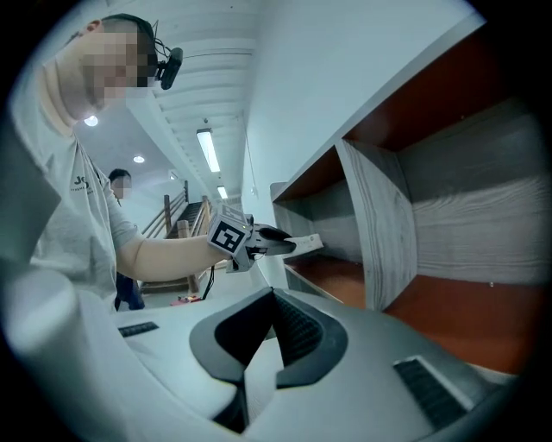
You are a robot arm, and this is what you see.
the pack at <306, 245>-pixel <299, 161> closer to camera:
pack at <306, 245>
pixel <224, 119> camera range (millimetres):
1591
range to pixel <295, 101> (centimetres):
39.2
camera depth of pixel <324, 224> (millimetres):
376
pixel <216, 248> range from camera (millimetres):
265
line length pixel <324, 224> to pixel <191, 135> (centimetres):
242.7
